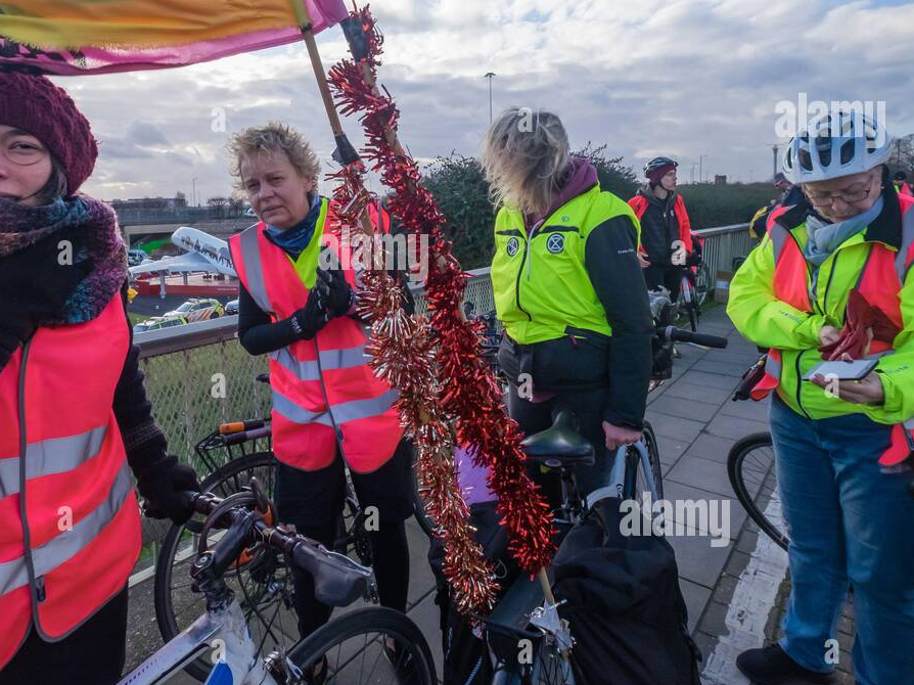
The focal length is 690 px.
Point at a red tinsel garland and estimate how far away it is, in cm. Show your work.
Pixel: (445, 316)
Edge pixels: (355, 12), (531, 572)
Apparent size = sqrt((531 - 355)^2 + (572 - 12)^2) = 587 px
Real size ≈ 107.6 cm
Distance from the camera = focal length * real size / apparent size = 690 * 107.6 / 587 = 126.5 cm
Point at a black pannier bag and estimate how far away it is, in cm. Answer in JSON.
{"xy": [626, 617], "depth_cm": 132.2}
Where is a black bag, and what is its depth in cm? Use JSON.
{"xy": [458, 627], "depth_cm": 145.5}
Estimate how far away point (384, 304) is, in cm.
124.4
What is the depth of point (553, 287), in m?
2.002
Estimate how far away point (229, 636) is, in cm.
128.7
